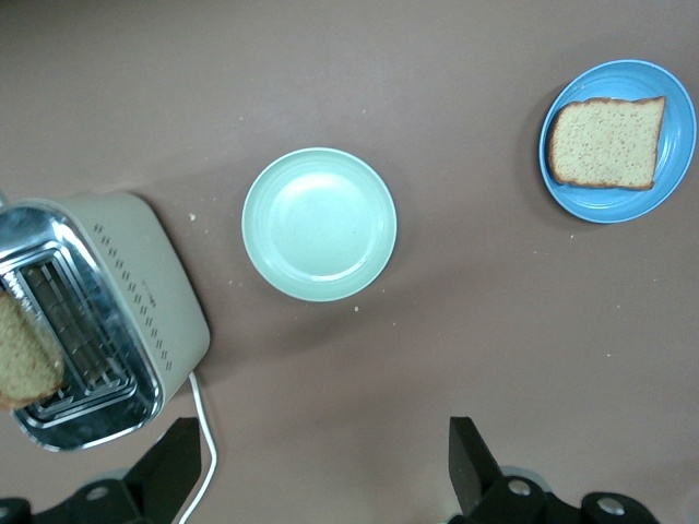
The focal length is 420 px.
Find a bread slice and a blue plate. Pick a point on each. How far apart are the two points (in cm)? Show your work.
Bread slice: at (603, 139), depth ≈ 52.5 cm
Blue plate: at (623, 79), depth ≈ 52.8 cm
Difference in the image plane ≈ 8.1 cm
Depth difference = 52.8 - 52.5 = 0.3 cm
Distance = sqrt(difference in the image plane^2 + depth difference^2) = sqrt(8.1^2 + 0.3^2) = 8.1 cm
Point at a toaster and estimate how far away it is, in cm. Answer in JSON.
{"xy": [91, 266], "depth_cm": 39.2}
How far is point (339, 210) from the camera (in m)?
0.554
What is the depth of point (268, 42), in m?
0.515
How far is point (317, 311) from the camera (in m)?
0.593
